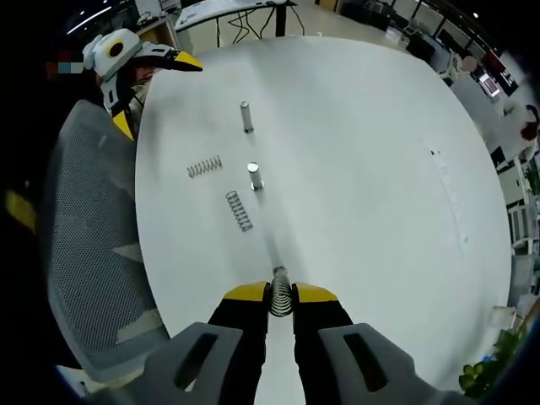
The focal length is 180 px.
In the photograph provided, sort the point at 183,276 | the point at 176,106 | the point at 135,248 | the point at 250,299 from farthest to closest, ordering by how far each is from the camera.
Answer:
1. the point at 176,106
2. the point at 135,248
3. the point at 183,276
4. the point at 250,299

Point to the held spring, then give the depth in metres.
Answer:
[280, 296], 0.111 metres

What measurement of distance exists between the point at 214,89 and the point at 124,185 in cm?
26.1

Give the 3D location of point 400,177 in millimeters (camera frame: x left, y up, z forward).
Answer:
(-213, 48, 252)

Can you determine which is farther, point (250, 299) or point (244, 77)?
point (244, 77)

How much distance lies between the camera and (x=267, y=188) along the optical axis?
0.790 ft

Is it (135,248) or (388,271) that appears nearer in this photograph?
(388,271)

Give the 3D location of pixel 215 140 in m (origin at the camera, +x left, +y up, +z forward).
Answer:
(0.097, 0.104, 0.259)

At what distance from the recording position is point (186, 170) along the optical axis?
0.245 metres

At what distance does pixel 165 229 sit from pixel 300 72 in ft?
1.302

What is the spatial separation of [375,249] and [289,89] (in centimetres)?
31.8

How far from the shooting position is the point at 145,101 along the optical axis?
0.292 m

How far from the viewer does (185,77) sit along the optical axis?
30.8 cm

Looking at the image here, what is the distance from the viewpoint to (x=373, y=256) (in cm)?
22.0

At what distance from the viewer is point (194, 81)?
30.1 cm

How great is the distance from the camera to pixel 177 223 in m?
0.226

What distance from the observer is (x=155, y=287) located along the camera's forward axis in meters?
0.201

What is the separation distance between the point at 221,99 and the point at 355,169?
268 millimetres
